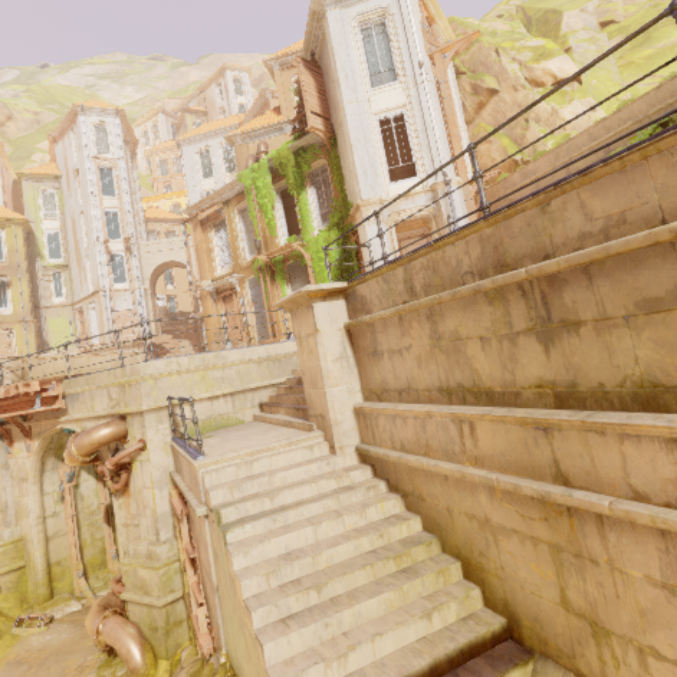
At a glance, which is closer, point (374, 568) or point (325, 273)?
point (374, 568)

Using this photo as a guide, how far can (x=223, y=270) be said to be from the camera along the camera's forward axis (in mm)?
25337

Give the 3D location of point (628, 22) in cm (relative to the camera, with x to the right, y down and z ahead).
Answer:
(1388, -1523, 2191)

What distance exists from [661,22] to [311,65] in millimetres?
16018

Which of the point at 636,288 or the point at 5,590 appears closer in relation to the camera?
the point at 636,288

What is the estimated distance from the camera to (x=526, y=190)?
52.8 ft

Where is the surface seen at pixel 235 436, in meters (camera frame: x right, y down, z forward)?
(-2.23, 2.05, 9.84)

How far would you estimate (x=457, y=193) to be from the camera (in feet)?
52.6

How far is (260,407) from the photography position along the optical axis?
40.7 feet

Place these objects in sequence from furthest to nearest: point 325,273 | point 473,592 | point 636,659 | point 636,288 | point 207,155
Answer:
point 207,155 > point 325,273 > point 473,592 > point 636,659 > point 636,288

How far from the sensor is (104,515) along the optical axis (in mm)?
15121

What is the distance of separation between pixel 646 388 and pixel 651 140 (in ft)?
6.48

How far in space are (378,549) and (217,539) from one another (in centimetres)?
232

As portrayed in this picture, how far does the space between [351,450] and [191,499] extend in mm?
2818

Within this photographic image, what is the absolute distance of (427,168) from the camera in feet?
53.9

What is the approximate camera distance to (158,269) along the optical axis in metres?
40.5

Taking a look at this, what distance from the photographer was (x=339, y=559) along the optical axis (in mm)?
6244

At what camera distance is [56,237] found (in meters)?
40.0

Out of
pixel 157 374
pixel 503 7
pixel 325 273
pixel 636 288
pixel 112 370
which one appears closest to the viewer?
pixel 636 288

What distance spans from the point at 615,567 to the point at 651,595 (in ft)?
0.96

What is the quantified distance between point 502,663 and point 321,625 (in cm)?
192

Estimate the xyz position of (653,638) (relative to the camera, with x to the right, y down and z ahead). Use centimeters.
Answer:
(254, 242, 410)

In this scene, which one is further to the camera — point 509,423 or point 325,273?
point 325,273
